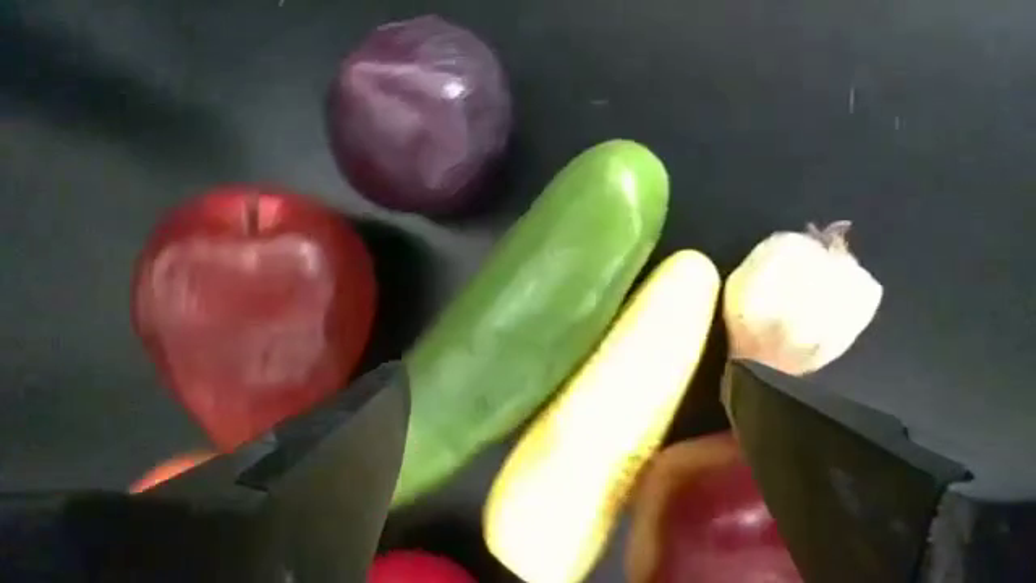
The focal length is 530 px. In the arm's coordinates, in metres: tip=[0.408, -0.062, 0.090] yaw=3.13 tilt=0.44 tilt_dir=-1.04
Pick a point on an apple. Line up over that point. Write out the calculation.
Apple: pixel (253, 282)
Going straight down, the gripper lands at: (603, 352)
Offset right in the image ~ -0.102 m
Offset up in the image ~ 0.022 m
Image right, in the arm's axes = (cos(yaw), sin(yaw)) = (cos(3.13), sin(3.13)) = (-1.000, 0.012)
Image up, in the arm's axes = (-sin(yaw), cos(yaw)) = (-0.012, -1.000)
Move = offset right * image right + offset up * image up = -0.102 * (-1.000, 0.012) + 0.022 * (-0.012, -1.000) = (0.102, -0.023) m
New position = tip + move = (0.408, -0.062) + (0.102, -0.023) = (0.510, -0.085) m
Length of the move = sqrt(0.102**2 + (-0.023)**2) = 0.105 m
Already lined up (within 0.02 m)? 0.105 >= 0.02, so no
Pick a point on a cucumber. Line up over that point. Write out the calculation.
Cucumber: pixel (515, 331)
Going straight down, the gripper lands at: (603, 352)
Offset right in the image ~ -0.028 m
Offset up in the image ~ 0.007 m
Image right, in the arm's axes = (cos(yaw), sin(yaw)) = (cos(3.13), sin(3.13)) = (-1.000, 0.012)
Image up, in the arm's axes = (-sin(yaw), cos(yaw)) = (-0.012, -1.000)
Move = offset right * image right + offset up * image up = -0.028 * (-1.000, 0.012) + 0.007 * (-0.012, -1.000) = (0.028, -0.007) m
New position = tip + move = (0.408, -0.062) + (0.028, -0.007) = (0.436, -0.069) m
Length of the move = sqrt(0.028**2 + (-0.007)**2) = 0.029 m
Already lined up (within 0.02 m)? 0.029 >= 0.02, so no
